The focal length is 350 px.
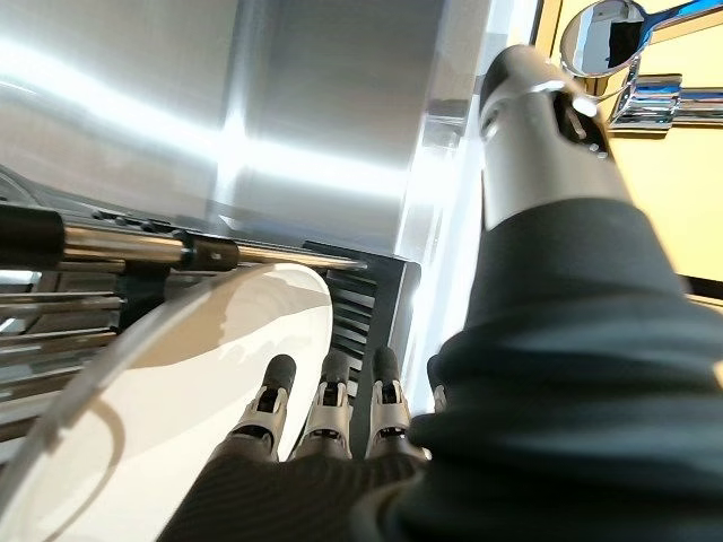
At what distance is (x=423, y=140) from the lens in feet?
0.861

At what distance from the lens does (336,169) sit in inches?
11.42

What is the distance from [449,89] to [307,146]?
0.123m

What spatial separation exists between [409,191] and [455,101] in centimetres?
7.4

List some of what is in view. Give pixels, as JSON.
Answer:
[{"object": "plate", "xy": [171, 395]}]

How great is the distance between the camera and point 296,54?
313mm

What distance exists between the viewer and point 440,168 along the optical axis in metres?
0.267

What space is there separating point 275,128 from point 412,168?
0.143 meters

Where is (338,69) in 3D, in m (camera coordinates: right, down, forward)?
(-0.020, -0.173, 0.292)

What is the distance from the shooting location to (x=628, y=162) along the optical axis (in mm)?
320

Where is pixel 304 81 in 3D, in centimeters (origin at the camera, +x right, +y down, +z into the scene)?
(-5.1, -17.1, 30.8)

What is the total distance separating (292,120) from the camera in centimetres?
31.3

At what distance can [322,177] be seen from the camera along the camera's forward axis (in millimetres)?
296

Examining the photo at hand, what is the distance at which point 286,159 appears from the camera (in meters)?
0.314
